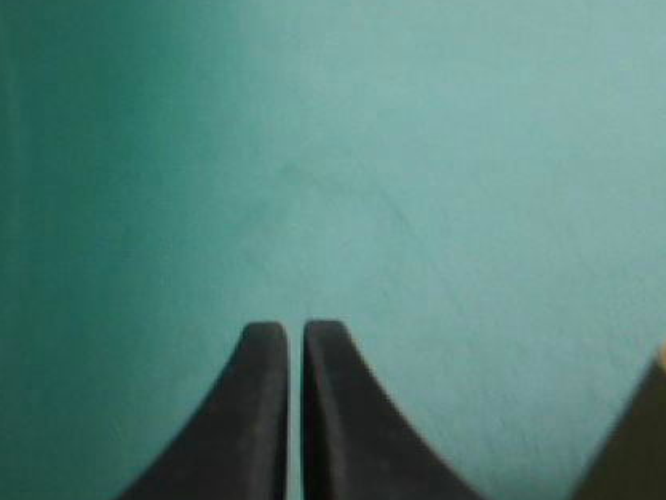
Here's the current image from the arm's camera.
Prompt: How far does the camera sit from the point at <511, 66>, in cm? Leave out the unit.
Response: 50.3

Prompt: what depth is the point at <51, 488> at
(Unit: cm) Leave out the unit.
Response: 36.4

Prompt: Quick one: depth of the teal-green cover at <111, 147>, in cm? Leave out the unit.
Response: 43.3

Prompt: I'd like the distance from the camera to the point at <523, 353>. (Unit: cm) Leave out the unit.
Response: 42.7

Prompt: Which sits in front relative to the camera, the point at <87, 289> or the point at <261, 103>?
Response: point at <87, 289>

